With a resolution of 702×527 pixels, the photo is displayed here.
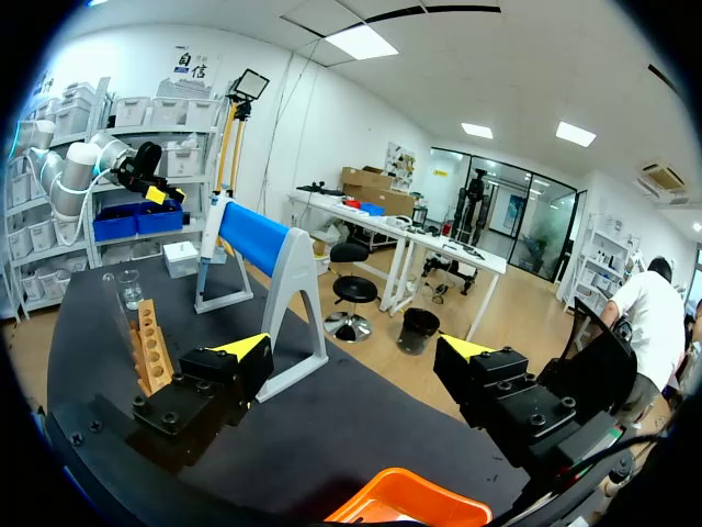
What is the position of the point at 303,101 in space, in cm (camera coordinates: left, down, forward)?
(67.6, -198.8, 244.2)

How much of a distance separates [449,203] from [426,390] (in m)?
5.224

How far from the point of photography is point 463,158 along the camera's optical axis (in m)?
5.050

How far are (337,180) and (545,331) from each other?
11.972 ft

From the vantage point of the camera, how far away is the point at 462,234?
2764mm

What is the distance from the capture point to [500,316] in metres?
2.260

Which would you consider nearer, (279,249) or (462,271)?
(279,249)

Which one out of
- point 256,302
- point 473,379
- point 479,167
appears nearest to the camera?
point 473,379

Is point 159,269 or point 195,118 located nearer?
point 159,269

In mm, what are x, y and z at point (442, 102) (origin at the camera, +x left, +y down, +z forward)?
(-1403, -2483, 2952)

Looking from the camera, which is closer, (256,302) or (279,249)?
(279,249)

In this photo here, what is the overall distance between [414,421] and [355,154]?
378.7cm

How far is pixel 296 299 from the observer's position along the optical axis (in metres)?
1.970

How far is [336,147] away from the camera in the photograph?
318.8cm

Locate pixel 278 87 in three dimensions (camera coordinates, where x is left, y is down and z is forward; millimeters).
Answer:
(921, -1999, 2090)

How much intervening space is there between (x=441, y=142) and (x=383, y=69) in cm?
354.0

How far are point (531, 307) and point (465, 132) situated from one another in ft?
12.256

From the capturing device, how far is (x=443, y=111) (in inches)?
130.57

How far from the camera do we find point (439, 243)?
1.678 metres

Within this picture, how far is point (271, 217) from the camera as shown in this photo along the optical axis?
9.261ft

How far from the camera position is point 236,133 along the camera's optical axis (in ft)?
6.351

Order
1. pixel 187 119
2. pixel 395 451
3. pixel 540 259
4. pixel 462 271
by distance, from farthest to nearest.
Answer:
pixel 540 259, pixel 462 271, pixel 187 119, pixel 395 451

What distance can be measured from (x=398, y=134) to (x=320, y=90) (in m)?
2.137
